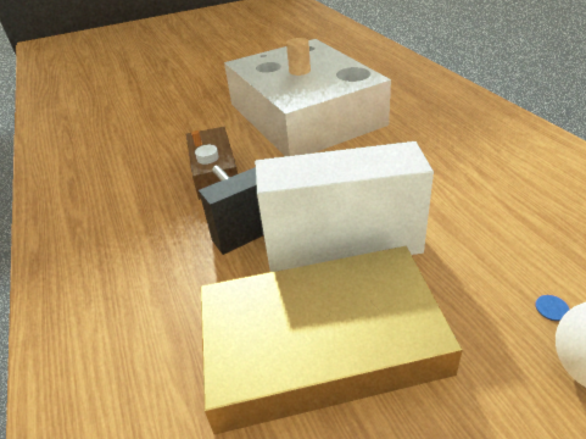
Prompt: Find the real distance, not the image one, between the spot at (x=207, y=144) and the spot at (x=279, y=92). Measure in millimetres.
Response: 101

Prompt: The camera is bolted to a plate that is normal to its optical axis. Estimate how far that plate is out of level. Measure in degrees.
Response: 49

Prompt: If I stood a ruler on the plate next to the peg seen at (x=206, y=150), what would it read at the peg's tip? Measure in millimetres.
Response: 9

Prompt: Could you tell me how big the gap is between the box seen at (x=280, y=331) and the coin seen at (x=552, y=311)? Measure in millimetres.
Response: 81

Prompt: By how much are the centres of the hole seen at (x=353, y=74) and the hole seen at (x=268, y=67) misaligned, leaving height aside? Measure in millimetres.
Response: 110

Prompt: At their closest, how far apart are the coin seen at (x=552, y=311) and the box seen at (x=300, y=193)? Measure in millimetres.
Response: 94

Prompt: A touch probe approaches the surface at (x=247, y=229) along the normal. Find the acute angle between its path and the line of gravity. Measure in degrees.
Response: 90

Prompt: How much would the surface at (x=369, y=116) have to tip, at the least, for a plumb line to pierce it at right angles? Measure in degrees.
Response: 90

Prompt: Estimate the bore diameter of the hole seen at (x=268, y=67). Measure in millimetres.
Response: 32

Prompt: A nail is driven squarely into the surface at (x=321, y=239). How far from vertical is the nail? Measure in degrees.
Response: 90

